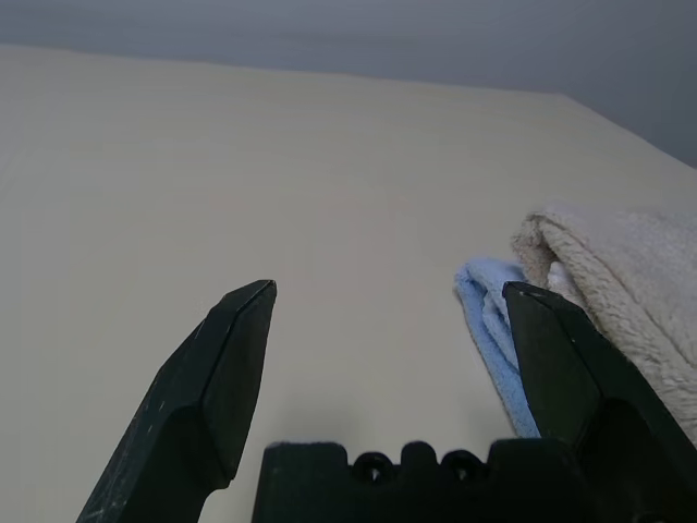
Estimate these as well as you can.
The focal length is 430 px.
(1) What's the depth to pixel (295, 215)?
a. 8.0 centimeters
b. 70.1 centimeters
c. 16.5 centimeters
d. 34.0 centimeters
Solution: d
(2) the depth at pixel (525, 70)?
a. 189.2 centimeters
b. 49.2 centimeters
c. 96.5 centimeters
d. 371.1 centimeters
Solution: c
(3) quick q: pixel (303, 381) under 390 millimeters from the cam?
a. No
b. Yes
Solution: b
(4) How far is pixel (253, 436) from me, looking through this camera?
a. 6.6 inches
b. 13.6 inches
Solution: a
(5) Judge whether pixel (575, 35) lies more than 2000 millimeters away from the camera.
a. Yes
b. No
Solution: b
